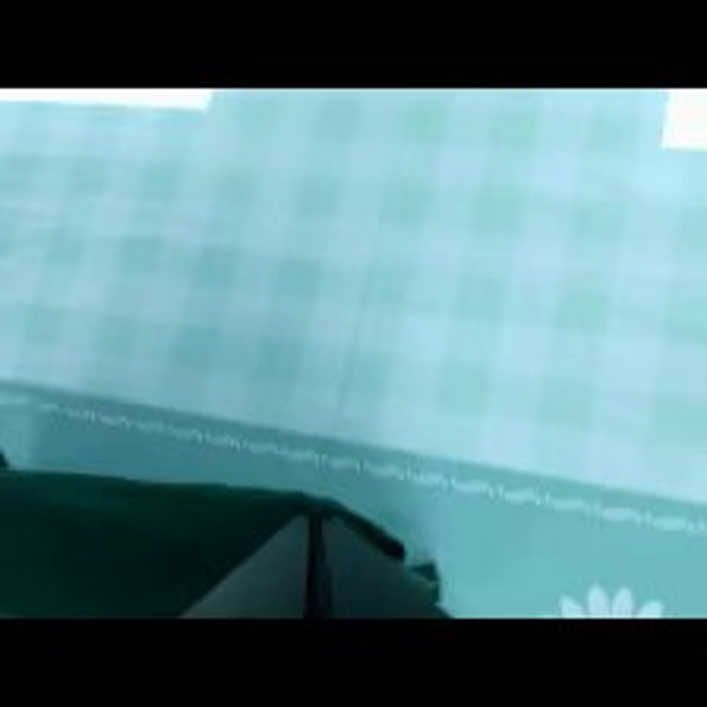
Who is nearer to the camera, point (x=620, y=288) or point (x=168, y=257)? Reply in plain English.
That would be point (x=620, y=288).
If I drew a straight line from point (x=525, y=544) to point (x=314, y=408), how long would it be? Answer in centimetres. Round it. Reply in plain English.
I'd say 19 centimetres.
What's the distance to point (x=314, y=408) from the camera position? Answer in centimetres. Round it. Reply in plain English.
Depth: 60 centimetres.
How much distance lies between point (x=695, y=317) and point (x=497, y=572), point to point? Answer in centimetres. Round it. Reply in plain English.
24 centimetres or so.
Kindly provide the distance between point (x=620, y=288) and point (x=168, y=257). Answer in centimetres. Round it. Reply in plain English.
Best guess: 39 centimetres.
